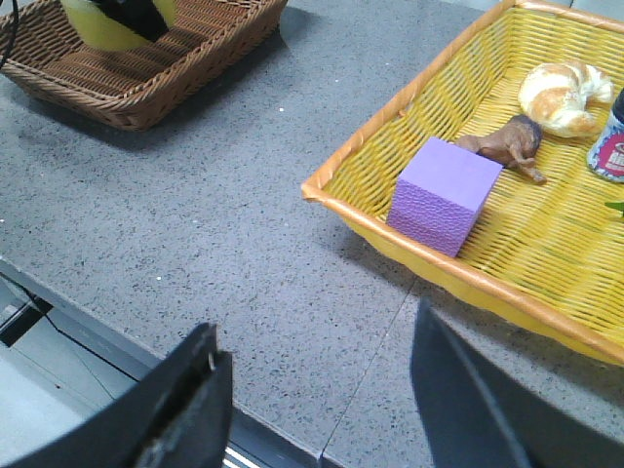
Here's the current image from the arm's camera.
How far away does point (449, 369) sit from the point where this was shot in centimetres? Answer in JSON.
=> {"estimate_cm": 8.8}
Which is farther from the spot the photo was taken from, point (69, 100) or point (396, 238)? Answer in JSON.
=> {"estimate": "point (69, 100)"}
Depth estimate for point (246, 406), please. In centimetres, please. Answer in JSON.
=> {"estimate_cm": 31.5}
